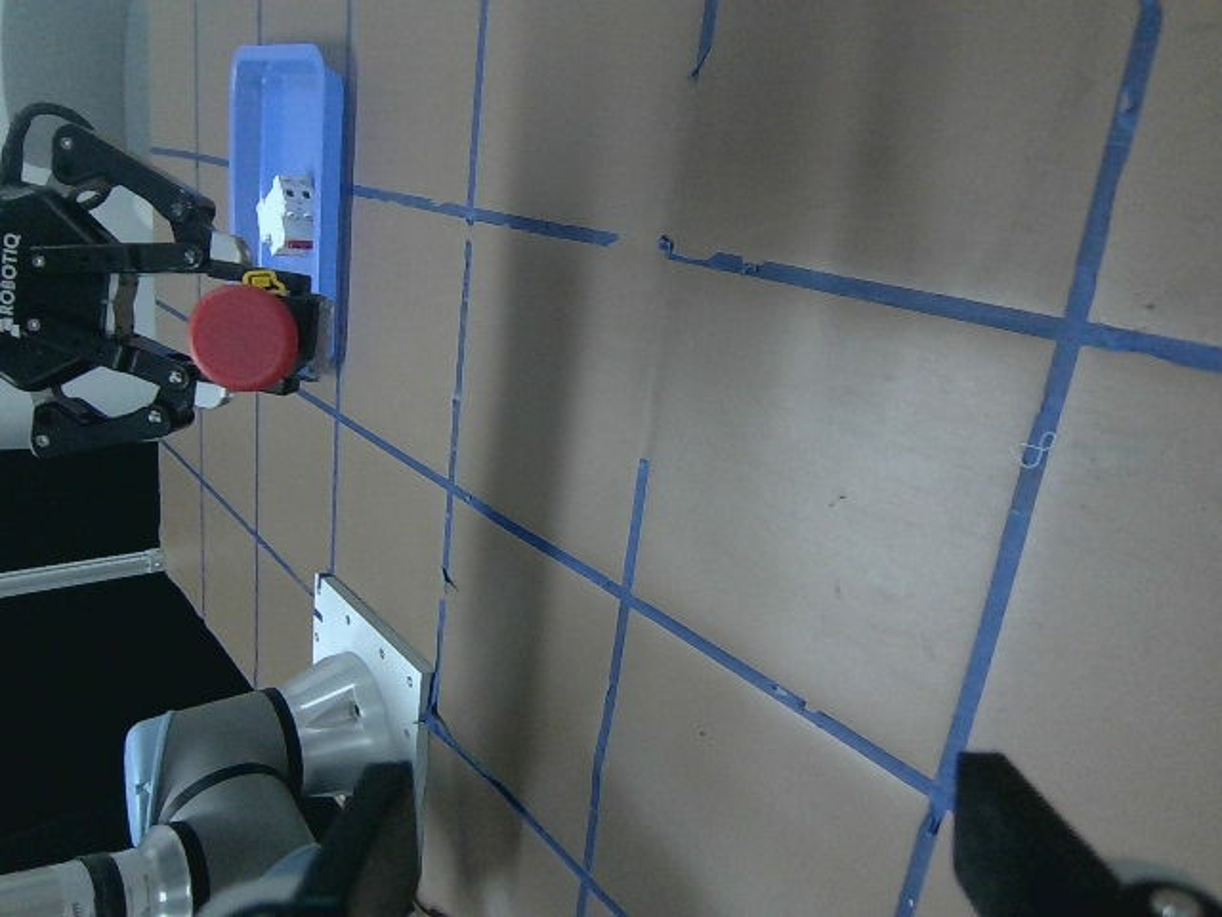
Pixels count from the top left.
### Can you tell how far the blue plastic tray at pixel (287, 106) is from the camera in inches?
38.2 inches.

